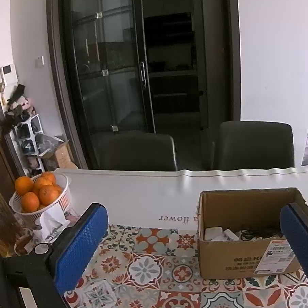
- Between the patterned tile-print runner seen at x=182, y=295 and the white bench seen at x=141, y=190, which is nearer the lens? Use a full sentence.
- Measured from the camera, the closer of the white bench seen at x=141, y=190 and the patterned tile-print runner seen at x=182, y=295 is the patterned tile-print runner.
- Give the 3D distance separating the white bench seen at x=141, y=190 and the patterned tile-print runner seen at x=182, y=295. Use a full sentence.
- In the real scene, the white bench seen at x=141, y=190 and the patterned tile-print runner seen at x=182, y=295 are separated by 42.4 centimetres, point to point.
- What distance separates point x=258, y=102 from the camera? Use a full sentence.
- From where the picture was taken, point x=258, y=102 is about 138.4 centimetres away.
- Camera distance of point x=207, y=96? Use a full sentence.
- The camera's distance to point x=207, y=96 comes out to 167.4 centimetres.
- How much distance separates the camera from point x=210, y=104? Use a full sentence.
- In this image, the depth of point x=210, y=104 is roughly 170.0 centimetres.
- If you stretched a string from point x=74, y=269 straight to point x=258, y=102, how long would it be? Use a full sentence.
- Measured in 3D, the distance from point x=74, y=269 to point x=258, y=102 is 159.5 centimetres.
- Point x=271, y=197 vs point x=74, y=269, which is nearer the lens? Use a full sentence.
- Between point x=271, y=197 and point x=74, y=269, the one closer to the camera is point x=74, y=269.
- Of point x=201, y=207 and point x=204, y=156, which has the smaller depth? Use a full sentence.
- Comparing point x=201, y=207 and point x=204, y=156, the smaller distance from the camera belongs to point x=201, y=207.
